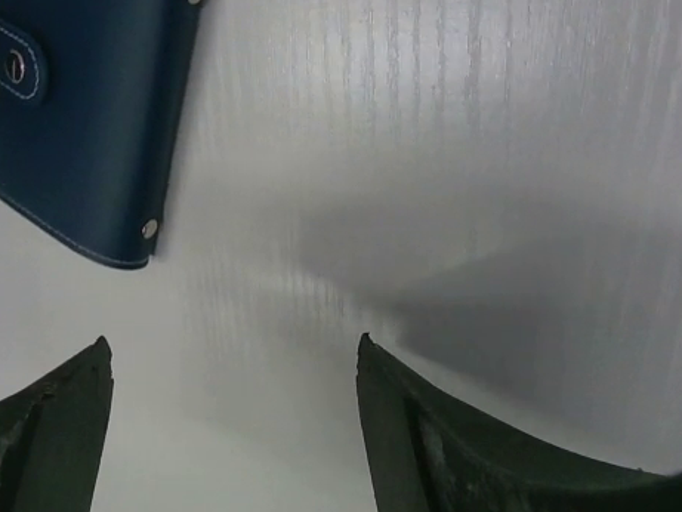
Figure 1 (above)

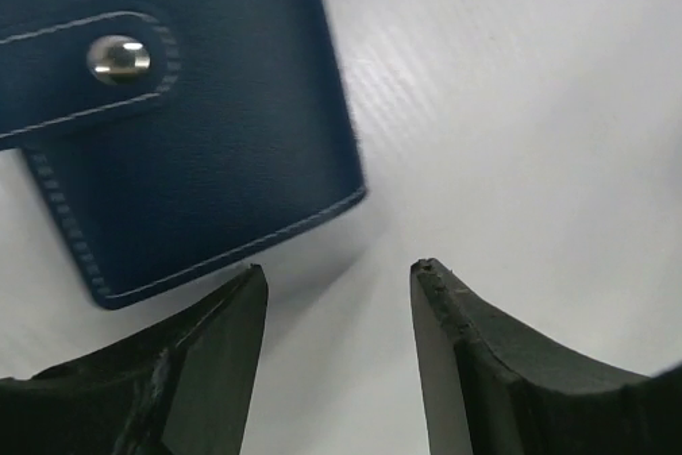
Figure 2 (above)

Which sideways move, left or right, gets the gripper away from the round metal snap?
right
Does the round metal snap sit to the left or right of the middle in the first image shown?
left
